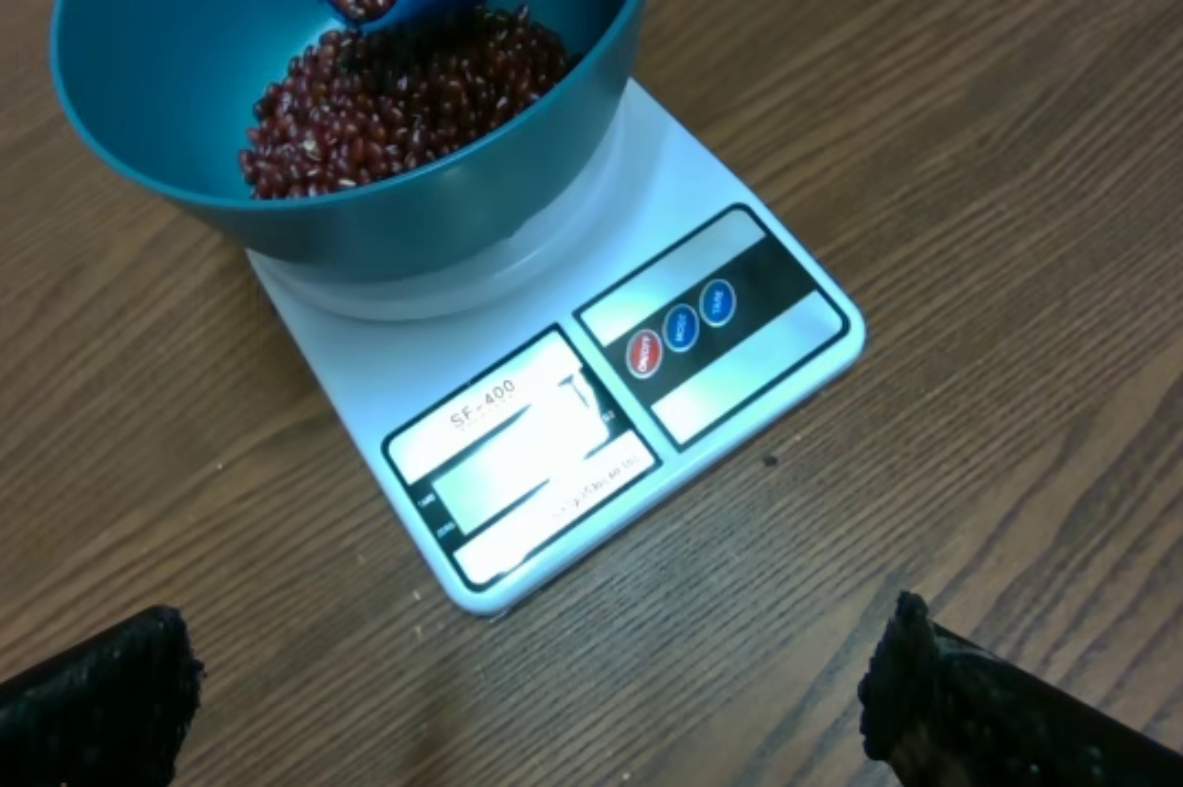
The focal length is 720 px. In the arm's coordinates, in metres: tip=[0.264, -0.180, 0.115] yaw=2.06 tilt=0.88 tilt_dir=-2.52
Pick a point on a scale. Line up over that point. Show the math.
Scale: at (550, 374)
Where the gripper would land: (605, 684)
Gap right in the image ≈ -0.013 m
Gap up in the image ≈ 0.088 m
Image right, in the arm's axes = (cos(yaw), sin(yaw)) = (cos(2.06), sin(2.06)) = (-0.470, 0.883)
Image up, in the arm's axes = (-sin(yaw), cos(yaw)) = (-0.883, -0.470)
Move = gap right × image right + gap up × image up = -0.013 × (-0.470, 0.883) + 0.088 × (-0.883, -0.470) = (-0.072, -0.053) m
New position = tip + move = (0.264, -0.180) + (-0.072, -0.053) = (0.192, -0.233) m
Length of the move = √((-0.072)² + (-0.053)²) = 0.089 m
Lined up already (within 0.02 m)? 0.089 ≥ 0.02, so no
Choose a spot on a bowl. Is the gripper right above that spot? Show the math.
Bowl: at (163, 64)
Where the gripper would land: (605, 684)
Gap right in the image ≈ -0.130 m
Gap up in the image ≈ 0.179 m
Image right, in the arm's axes = (cos(yaw), sin(yaw)) = (cos(2.06), sin(2.06)) = (-0.470, 0.883)
Image up, in the arm's axes = (-sin(yaw), cos(yaw)) = (-0.883, -0.470)
Move = gap right × image right + gap up × image up = -0.130 × (-0.470, 0.883) + 0.179 × (-0.883, -0.470) = (-0.097, -0.199) m
New position = tip + move = (0.264, -0.180) + (-0.097, -0.199) = (0.167, -0.379) m
Length of the move = √((-0.097)² + (-0.199)²) = 0.221 m
Lined up (within 0.02 m)? 0.221 ≥ 0.02, so no
